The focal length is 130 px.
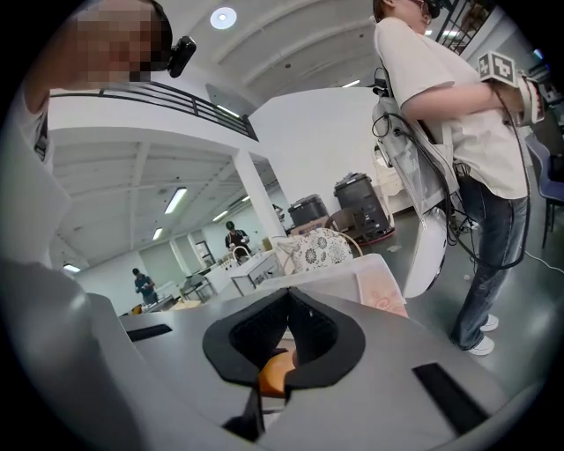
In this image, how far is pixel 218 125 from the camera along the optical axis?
5.831 feet

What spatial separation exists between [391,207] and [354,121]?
6.125 feet

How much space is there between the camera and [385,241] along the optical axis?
1.68m

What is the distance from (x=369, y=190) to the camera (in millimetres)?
1716

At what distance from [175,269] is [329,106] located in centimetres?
688.0

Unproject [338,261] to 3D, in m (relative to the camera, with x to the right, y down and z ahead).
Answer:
(0.333, 0.233, 0.786)

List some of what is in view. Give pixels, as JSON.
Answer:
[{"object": "food", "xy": [275, 378]}]

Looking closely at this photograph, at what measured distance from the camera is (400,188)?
1863mm

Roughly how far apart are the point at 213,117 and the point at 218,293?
4369 mm

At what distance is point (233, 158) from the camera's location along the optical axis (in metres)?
2.20

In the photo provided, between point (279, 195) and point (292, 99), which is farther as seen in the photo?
point (279, 195)

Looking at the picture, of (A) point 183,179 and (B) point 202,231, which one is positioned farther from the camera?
(B) point 202,231

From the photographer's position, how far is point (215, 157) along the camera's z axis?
2304 millimetres

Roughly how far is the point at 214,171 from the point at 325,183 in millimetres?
2489

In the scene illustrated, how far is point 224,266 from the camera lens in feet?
13.16

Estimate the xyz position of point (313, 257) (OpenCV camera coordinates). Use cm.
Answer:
(18.9, 23.1, 88.5)

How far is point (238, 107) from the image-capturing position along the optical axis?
3.45 meters

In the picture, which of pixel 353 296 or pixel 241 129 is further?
pixel 241 129
